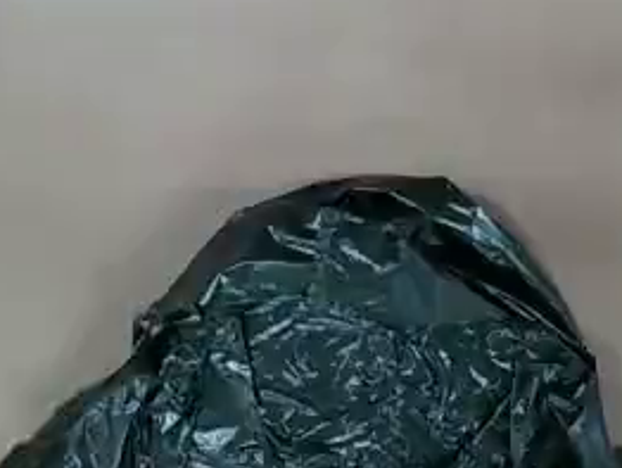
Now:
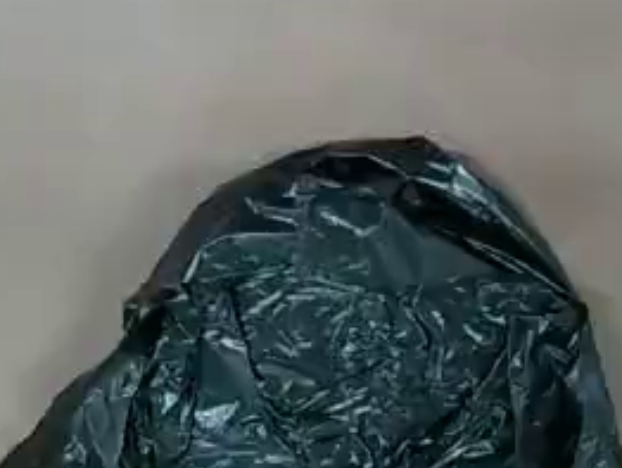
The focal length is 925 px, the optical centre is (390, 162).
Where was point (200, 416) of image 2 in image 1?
[199, 438]
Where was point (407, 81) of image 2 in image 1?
[433, 122]
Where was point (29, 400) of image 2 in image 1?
[28, 407]
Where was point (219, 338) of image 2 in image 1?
[225, 361]
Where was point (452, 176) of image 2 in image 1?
[472, 220]
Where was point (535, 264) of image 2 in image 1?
[546, 313]
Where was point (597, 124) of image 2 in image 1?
[617, 179]
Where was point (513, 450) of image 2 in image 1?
out of view
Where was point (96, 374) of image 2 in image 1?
[100, 388]
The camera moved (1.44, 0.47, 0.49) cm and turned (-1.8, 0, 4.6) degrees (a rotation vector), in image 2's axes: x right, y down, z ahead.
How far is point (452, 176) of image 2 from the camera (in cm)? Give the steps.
In image 1: (472, 220)
Lens distortion: small
Corrected for the turn = (472, 220) rotated by (1.8, 0, -4.6) degrees = (475, 184)
Parallax in x = 475 - 452 = 23 px
Pixels from centre = 475 - 390 = 85 px
Depth = (focal length · move right - pixels from centre · move ahead) / parallax = (925 · 1.44 - 85 · 0.49) / 23 = (1332 - 41.65) / 23 = 1290.35 / 23 = 56.1 cm
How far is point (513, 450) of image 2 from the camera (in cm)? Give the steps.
In image 1: out of view, so can't triangulate
Depth ≈ 61.2 cm
